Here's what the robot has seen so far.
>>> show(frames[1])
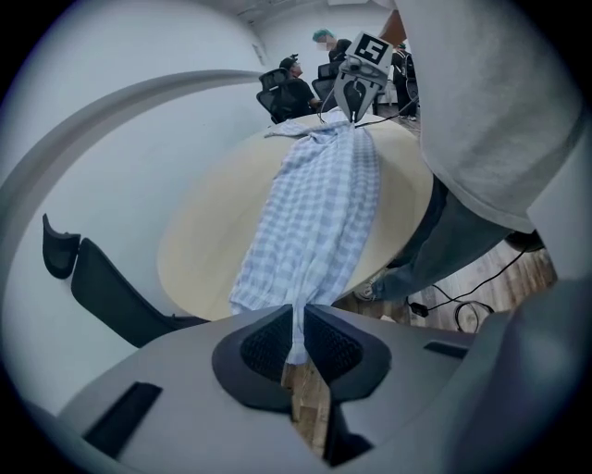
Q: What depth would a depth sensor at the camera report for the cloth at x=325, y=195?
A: about 213 millimeters
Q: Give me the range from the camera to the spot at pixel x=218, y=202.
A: about 362 millimeters
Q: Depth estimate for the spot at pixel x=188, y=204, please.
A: about 464 millimeters
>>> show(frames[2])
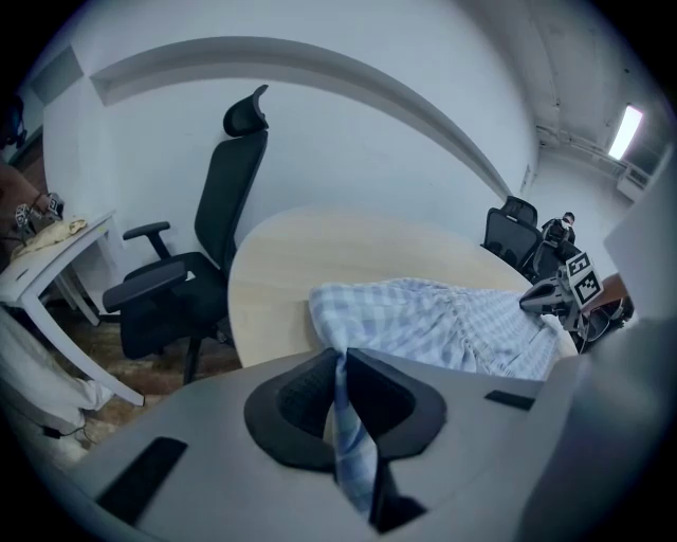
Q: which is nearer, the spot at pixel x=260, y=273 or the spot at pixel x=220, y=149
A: the spot at pixel x=260, y=273
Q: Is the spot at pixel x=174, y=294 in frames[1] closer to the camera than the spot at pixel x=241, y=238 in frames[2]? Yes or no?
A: yes
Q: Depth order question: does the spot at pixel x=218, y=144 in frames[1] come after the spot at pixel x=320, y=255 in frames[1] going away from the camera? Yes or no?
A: yes
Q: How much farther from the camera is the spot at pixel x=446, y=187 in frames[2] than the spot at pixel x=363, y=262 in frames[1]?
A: 1122 millimeters
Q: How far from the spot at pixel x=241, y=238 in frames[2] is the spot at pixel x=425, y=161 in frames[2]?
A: about 1451 millimeters
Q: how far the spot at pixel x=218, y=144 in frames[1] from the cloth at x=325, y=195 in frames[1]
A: about 1487 millimeters
